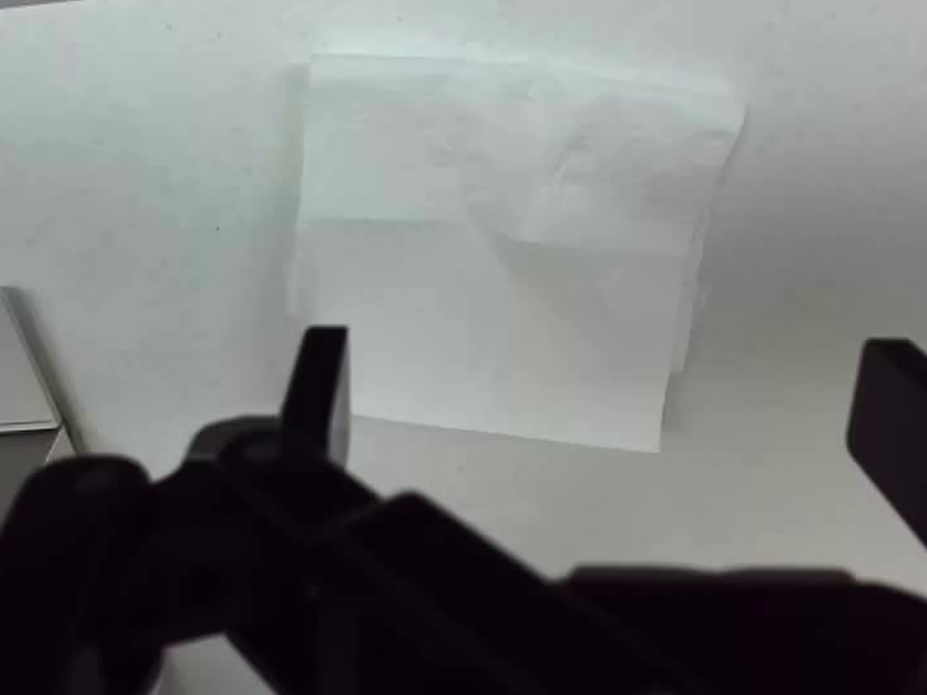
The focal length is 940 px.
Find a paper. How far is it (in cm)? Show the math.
Position in the image: (508, 182)
Edge pixels: (298, 223), (695, 272)
Size in pixels = √((695 − 298)² + (272 − 223)²) = 400 px
True size ≈ 22.0 cm
Depth = focal length × true size / size in pixels = 940 × 22.0 / 400 = 51.7 cm
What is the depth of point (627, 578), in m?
0.098
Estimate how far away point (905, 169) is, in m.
0.490
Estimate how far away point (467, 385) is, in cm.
55.6
